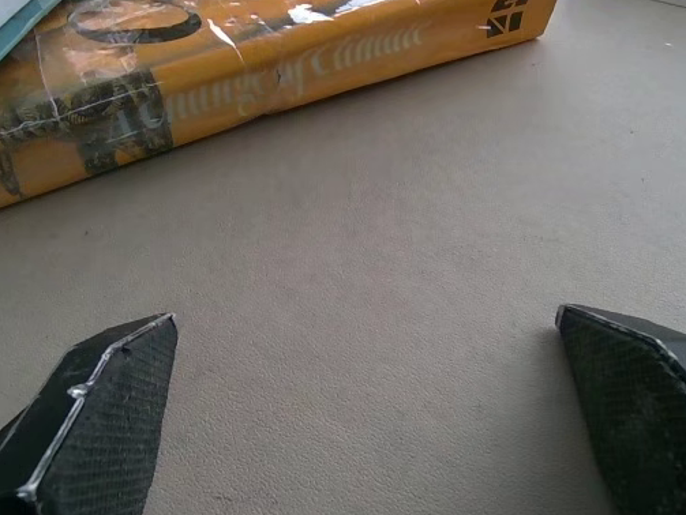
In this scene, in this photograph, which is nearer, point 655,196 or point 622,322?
point 622,322

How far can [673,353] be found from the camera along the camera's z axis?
7.2 cm

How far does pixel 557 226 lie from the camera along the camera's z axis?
126 mm

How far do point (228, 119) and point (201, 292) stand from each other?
0.056 meters

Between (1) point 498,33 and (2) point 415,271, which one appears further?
(1) point 498,33

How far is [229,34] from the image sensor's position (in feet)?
0.462

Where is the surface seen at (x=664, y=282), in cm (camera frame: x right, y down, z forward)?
(6.8, 0.5, 11.5)

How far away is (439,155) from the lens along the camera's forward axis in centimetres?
14.5

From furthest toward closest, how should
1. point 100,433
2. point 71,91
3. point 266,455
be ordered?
1. point 71,91
2. point 266,455
3. point 100,433

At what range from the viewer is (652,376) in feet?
0.241

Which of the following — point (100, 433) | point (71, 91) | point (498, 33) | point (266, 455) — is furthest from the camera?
point (498, 33)

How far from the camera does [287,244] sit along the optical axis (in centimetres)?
12.6

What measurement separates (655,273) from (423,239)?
49 mm

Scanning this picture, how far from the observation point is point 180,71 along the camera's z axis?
0.134 m

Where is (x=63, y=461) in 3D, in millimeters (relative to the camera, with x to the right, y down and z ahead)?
(-32, 23, 59)

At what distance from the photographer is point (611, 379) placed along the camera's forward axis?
0.265ft

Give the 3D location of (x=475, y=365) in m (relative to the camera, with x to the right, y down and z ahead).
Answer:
(0.025, 0.021, 0.103)

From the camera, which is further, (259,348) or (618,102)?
(618,102)

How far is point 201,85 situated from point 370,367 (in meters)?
0.085

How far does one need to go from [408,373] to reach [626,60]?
0.137 m

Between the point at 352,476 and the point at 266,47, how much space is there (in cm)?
10.7

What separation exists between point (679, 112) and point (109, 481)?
167 millimetres

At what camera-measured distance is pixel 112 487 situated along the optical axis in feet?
0.226
